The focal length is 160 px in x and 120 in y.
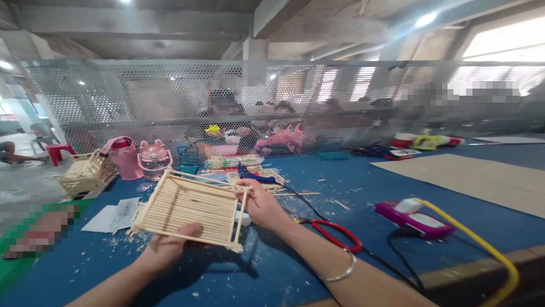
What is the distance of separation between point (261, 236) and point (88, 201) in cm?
51.3

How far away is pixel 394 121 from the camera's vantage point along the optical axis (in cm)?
179.3

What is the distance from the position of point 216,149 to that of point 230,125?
1.171 feet

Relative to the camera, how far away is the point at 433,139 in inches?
42.73

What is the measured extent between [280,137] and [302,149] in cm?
14.1

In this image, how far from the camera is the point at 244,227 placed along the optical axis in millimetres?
339

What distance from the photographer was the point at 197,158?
1.978ft

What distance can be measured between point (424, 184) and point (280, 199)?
18.15 inches

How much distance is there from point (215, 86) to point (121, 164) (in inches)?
219.48

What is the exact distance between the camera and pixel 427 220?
0.435 meters

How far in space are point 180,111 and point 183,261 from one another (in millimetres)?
7923

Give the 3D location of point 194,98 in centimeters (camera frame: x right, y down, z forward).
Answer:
(-293.2, -287.2, 565.8)

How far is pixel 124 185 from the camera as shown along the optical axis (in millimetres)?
417

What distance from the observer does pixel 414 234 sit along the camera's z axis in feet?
1.342

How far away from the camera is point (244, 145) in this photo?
0.775 metres

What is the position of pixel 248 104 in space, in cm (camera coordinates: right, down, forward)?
(-57.4, -151.8, 379.1)

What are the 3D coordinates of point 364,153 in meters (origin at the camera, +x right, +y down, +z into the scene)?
(0.396, 0.005, 0.944)

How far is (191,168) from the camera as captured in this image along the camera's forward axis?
1.890 ft
